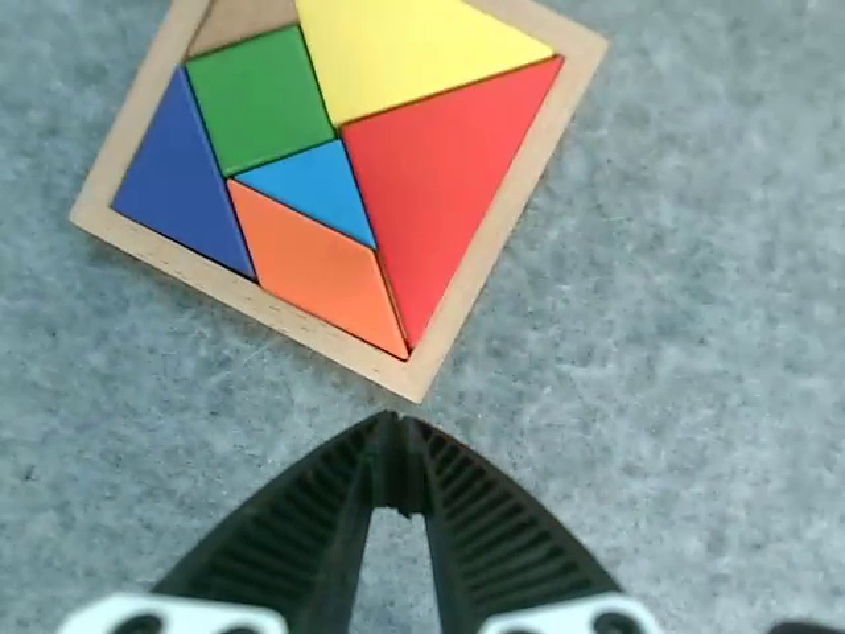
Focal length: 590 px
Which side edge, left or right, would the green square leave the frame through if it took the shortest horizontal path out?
left
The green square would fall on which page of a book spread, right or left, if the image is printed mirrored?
right
